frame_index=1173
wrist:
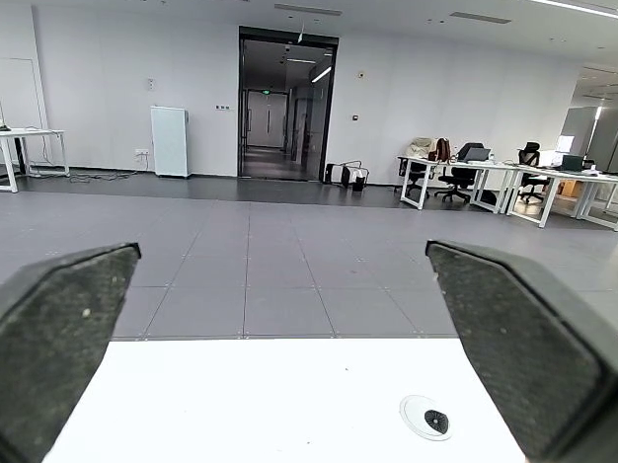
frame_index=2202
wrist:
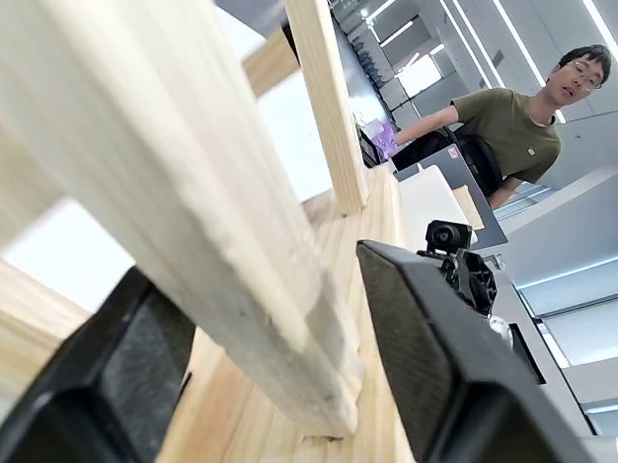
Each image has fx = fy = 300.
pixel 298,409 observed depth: 0.087 m
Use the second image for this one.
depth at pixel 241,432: 0.115 m
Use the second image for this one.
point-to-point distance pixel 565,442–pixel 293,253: 0.059 m
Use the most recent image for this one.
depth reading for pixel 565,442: 0.040 m
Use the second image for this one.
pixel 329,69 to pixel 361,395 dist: 0.191 m
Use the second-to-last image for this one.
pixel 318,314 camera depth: 1.791 m
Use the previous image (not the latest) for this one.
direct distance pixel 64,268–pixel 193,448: 0.328 m
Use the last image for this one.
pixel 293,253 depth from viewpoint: 0.077 m
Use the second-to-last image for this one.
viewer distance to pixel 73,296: 0.065 m
